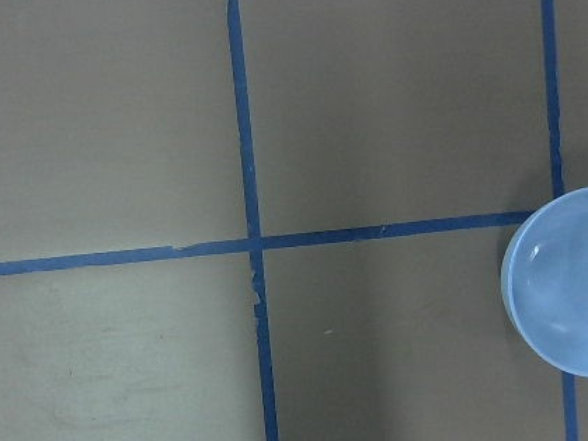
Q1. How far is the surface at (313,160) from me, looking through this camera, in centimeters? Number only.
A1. 50.7

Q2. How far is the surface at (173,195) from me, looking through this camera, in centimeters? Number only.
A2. 49.7

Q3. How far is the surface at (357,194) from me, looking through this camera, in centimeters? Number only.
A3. 51.3

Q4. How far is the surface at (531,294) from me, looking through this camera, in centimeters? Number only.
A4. 53.5

